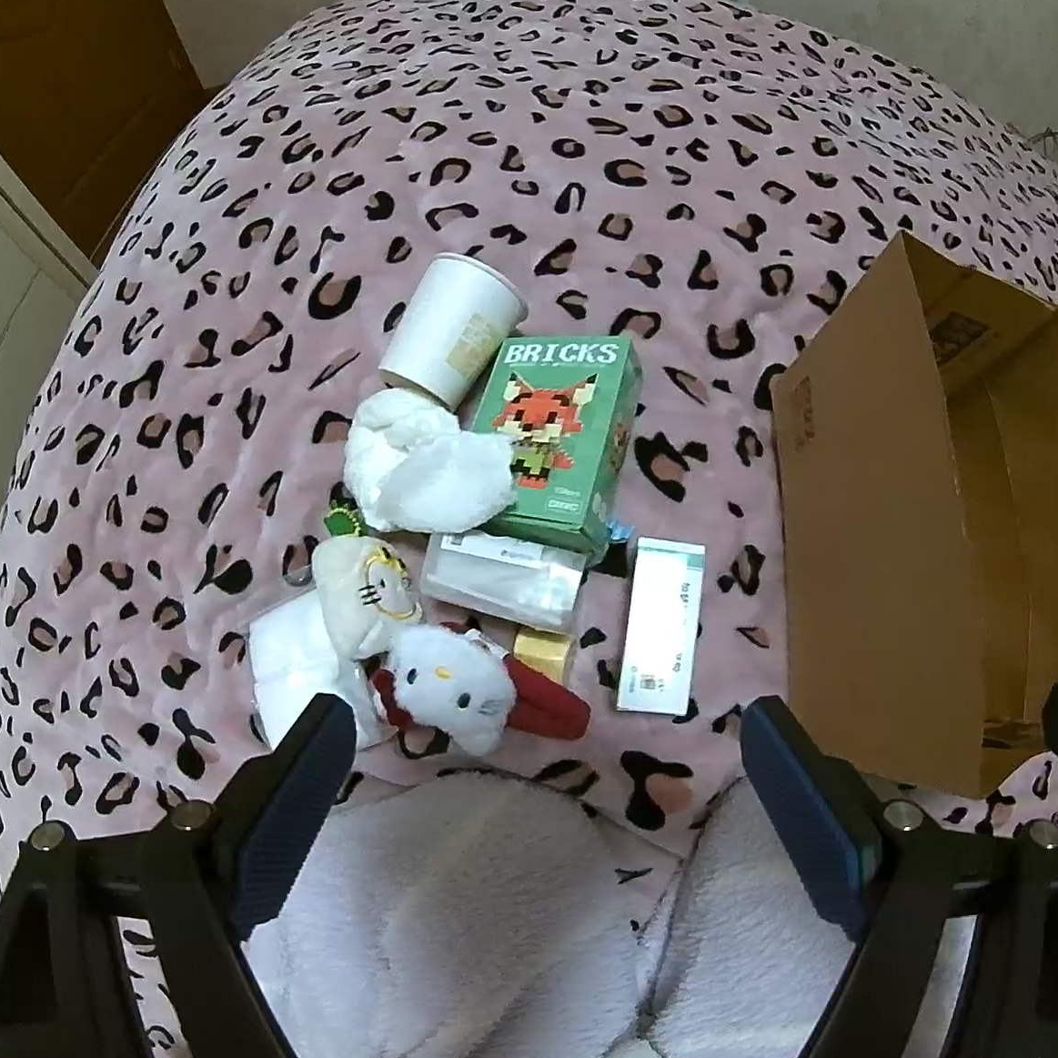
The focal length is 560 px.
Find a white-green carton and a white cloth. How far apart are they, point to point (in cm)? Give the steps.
White-green carton: pixel (661, 625), depth ≈ 28.4 cm
White cloth: pixel (425, 470), depth ≈ 26.8 cm
Difference in the image plane ≈ 14.2 cm
Depth difference = 28.4 − 26.8 = 1.6 cm
Total distance = √(difference in the image plane² + depth difference²) = √(14.2² + 1.6²) = 14.3 cm
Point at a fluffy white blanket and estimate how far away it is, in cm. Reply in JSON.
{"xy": [511, 916], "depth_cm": 22.1}
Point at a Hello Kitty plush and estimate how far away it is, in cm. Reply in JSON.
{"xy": [457, 689], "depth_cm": 26.7}
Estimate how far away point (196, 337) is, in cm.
35.2
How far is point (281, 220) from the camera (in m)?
0.369
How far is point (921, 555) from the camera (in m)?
0.177
